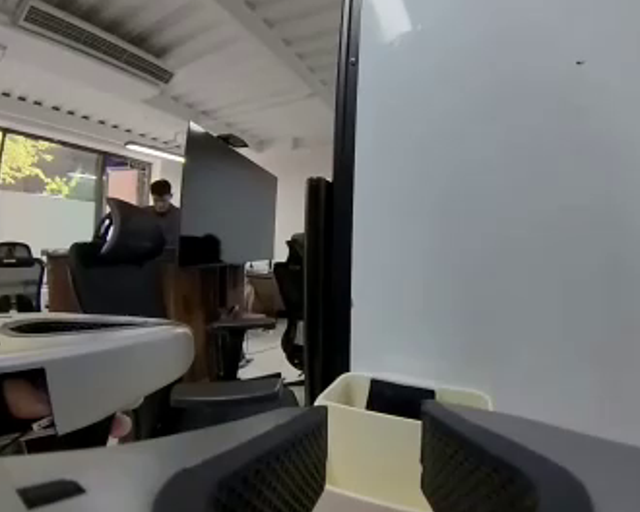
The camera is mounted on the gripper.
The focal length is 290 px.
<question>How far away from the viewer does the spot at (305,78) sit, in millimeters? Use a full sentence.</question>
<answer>Along the camera's viewing axis, the spot at (305,78) is 3589 millimeters out.</answer>
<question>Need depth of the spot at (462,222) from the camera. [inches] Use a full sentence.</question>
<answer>The z-distance from the camera to the spot at (462,222) is 8.0 inches.</answer>
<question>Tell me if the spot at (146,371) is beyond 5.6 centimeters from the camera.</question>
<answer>Yes</answer>
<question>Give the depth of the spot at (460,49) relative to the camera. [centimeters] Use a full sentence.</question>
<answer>The range from the camera to the spot at (460,49) is 20.0 centimeters.</answer>
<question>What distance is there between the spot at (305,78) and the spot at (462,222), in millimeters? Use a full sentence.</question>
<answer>Between the spot at (305,78) and the spot at (462,222), the distance is 4133 millimeters.</answer>
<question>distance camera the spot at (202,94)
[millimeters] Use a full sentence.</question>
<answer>The z-distance from the camera to the spot at (202,94) is 3887 millimeters.</answer>
